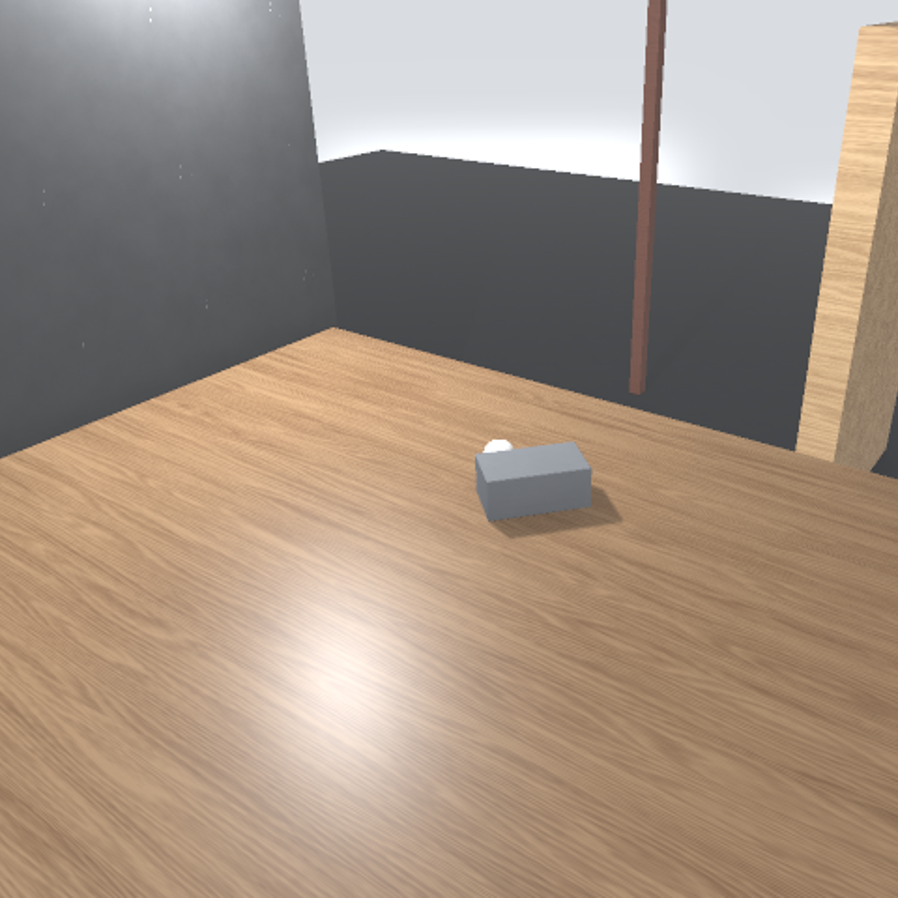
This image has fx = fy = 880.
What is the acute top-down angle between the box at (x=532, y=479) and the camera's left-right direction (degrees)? 9
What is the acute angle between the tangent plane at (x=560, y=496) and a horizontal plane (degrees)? 90
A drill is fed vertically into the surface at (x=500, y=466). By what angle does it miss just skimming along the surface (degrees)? 90
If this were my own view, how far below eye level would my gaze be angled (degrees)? 28
